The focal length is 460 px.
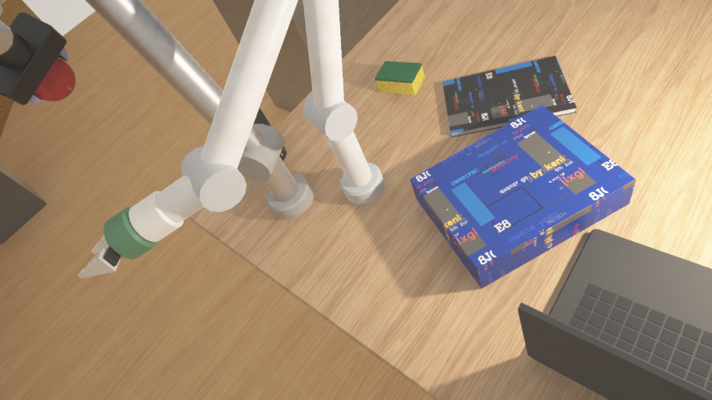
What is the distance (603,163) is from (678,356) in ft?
0.893

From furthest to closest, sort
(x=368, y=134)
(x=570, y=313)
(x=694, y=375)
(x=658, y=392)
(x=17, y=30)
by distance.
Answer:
(x=368, y=134), (x=17, y=30), (x=570, y=313), (x=694, y=375), (x=658, y=392)

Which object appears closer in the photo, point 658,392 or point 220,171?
point 658,392

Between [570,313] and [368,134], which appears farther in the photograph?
[368,134]

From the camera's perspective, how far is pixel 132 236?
56.2 centimetres

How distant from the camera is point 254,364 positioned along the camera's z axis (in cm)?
169.5

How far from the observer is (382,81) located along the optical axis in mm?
978

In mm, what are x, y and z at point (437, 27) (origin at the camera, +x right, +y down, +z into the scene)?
(194, -412, 1086)

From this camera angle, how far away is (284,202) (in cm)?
85.5

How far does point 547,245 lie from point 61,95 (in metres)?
0.818

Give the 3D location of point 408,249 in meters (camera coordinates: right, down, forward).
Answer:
(0.088, 0.083, 0.757)

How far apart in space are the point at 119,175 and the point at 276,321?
59.69 inches

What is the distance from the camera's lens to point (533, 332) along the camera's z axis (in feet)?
1.592

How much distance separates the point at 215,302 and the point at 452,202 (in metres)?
1.477

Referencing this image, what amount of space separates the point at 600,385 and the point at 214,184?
50.0 centimetres

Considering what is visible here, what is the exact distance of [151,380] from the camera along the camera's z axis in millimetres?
1789

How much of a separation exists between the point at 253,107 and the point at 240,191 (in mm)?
106

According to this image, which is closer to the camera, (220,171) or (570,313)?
(220,171)

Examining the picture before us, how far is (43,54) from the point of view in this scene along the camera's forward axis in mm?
683

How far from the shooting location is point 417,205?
2.636ft

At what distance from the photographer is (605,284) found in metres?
0.619

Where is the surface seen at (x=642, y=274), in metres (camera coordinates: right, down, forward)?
(0.385, 0.100, 0.612)

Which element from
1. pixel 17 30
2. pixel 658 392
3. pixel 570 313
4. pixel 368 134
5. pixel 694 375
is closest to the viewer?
pixel 658 392
